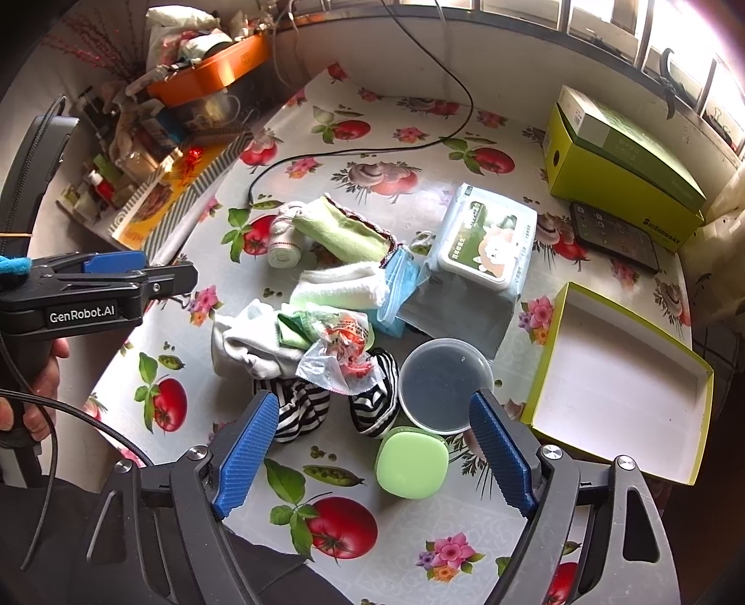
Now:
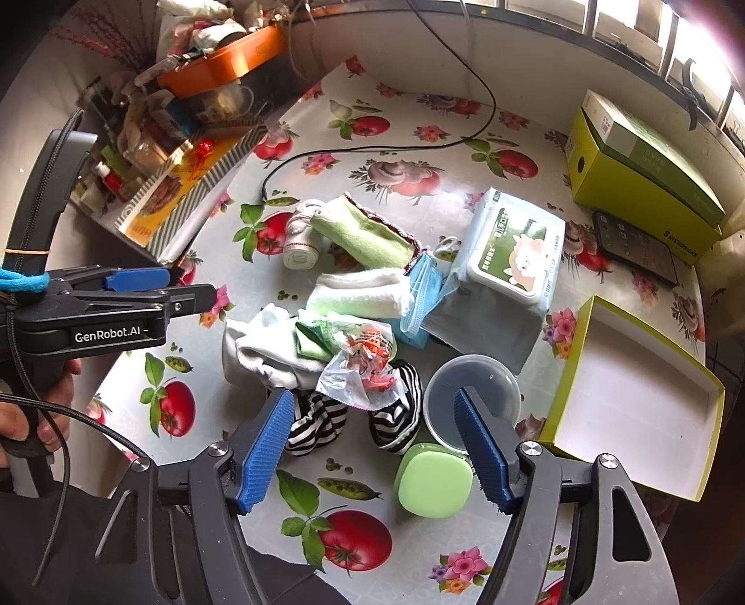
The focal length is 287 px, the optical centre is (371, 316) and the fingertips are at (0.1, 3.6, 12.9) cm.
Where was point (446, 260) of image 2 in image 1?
[422, 254]
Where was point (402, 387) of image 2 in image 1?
[379, 374]
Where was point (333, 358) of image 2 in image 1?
[312, 346]
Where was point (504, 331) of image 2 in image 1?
[476, 317]
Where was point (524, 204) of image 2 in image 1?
[497, 197]
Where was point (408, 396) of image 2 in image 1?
[385, 381]
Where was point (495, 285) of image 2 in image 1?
[465, 272]
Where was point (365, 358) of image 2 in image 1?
[342, 344]
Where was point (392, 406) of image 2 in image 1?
[370, 392]
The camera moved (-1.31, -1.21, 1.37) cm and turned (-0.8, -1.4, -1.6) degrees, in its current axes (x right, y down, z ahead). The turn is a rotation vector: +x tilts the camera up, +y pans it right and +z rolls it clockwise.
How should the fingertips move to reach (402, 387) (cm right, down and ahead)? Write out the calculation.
In image 1: (379, 374)
Lens distortion: small
Without the rotation = (379, 374) rotated by (0.8, 1.4, 1.6) degrees = (384, 370)
Parallax in x = 384 - 402 = -18 px
Pixels from centre = 384 - 371 = 13 px
Depth = (focal length * move right - pixels from centre * move ahead) / parallax = (287 * (-1.31) - 13 * 1.37) / (-18) = (-375.97 - 17.81) / (-18) = -393.78 / (-18) = 21.9 cm
Right of the camera ≈ 2.4 cm
Down from the camera ≈ 5.6 cm
From the fingertips = (right, down, depth) - fingertips = (2.4, 5.6, 21.9) - (0.1, 3.6, 12.9) = (2.3, 2.0, 9.0) cm
Is that point where the fingertips would close? no
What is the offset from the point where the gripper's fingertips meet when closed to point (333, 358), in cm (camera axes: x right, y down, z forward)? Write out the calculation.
In image 1: (312, 346)
Lens distortion: small
Without the rotation = (312, 346) rotated by (0.8, 1.4, 1.6) degrees = (319, 340)
Parallax in y = 340 - 358 = -18 px
Pixels from centre = 340 - 316 = 24 px
Depth = (focal length * move down - pixels from centre * move ahead) / parallax = (287 * (-1.21) - 24 * 1.37) / (-18) = (-347.27 - 32.88) / (-18) = -380.15 / (-18) = 21.1 cm
Right of the camera = (x - centre x) * depth / focal length = (333 - 371) * 21.1 / 287 = -2.8 cm
Down from the camera = (y - centre y) * depth / focal length = (358 - 316) * 21.1 / 287 = 3.1 cm
From the fingertips = (right, down, depth) - fingertips = (-2.8, 3.1, 21.1) - (0.1, 3.6, 12.9) = (-2.9, -0.5, 8.2) cm
Is that point where the fingertips would close? no
